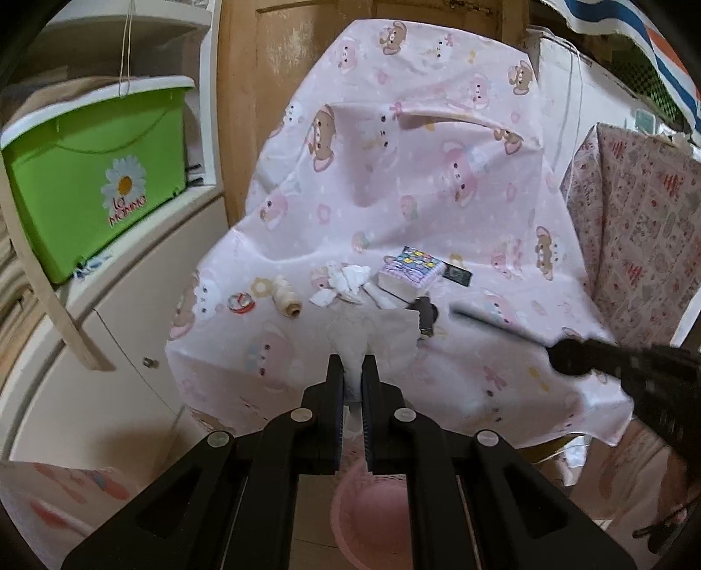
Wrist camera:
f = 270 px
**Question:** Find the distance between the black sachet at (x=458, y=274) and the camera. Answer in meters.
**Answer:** 0.331 m

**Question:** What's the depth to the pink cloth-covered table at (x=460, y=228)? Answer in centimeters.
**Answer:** 33.9 cm

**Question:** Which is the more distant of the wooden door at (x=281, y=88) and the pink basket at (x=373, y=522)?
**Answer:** the wooden door

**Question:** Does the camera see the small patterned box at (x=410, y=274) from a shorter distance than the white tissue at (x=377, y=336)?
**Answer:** no

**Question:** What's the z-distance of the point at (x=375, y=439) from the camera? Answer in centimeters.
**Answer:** 6.9 cm

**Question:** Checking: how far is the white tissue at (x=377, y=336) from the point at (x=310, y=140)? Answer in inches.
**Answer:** 10.2 in

